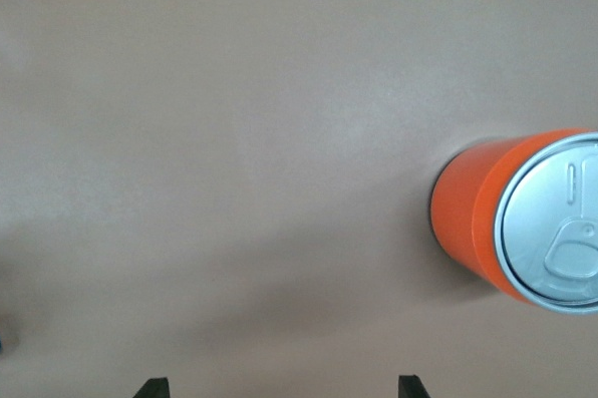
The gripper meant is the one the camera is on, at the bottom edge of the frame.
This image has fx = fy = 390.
so is the can @ (530, 210) left of the tool tip or what
Format: JSON
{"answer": false}
For the can @ (530, 210), give the up-or-down offset from the gripper's boresight in the wrist image. Measure in metres. Format: JSON Use signs: + is up.
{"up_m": 0.066}
